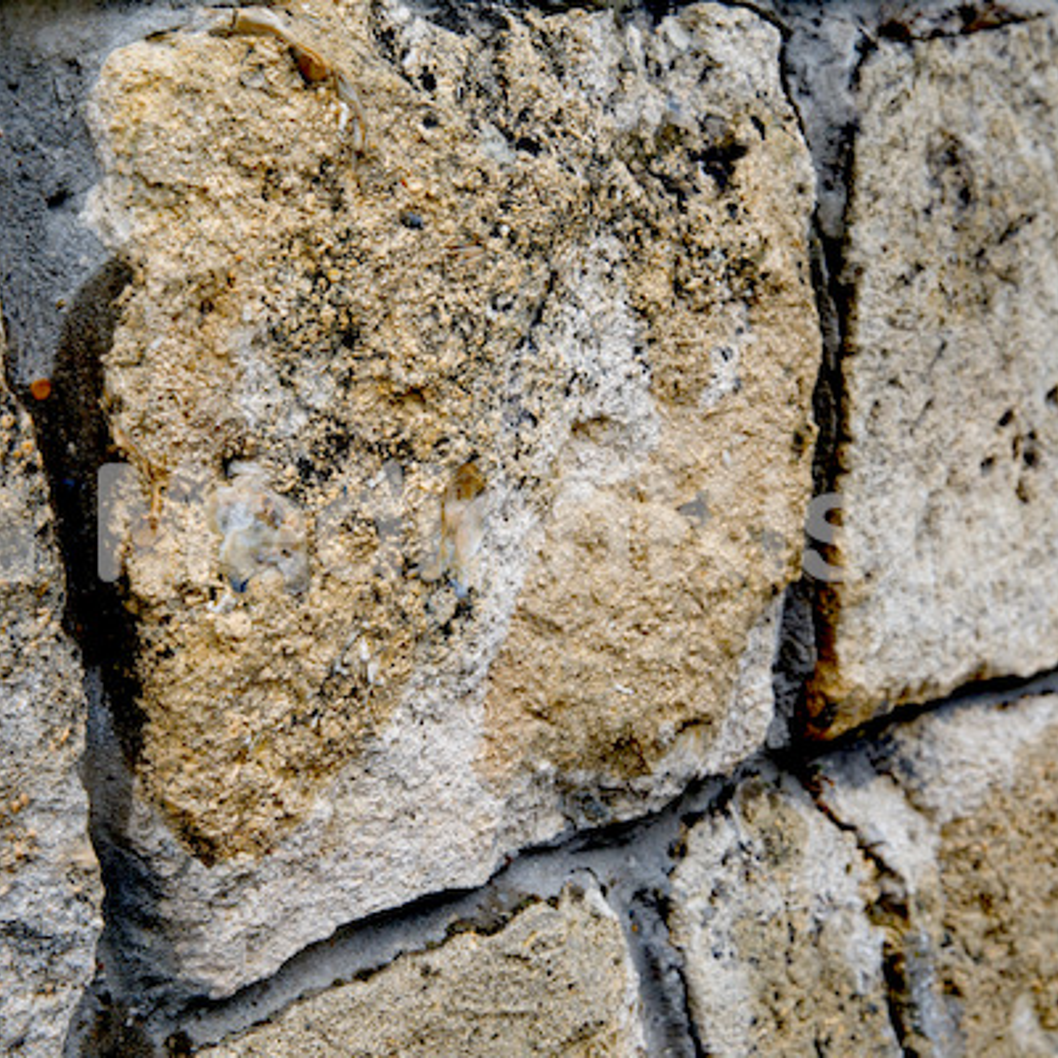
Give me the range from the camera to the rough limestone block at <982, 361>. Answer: 44.4 cm
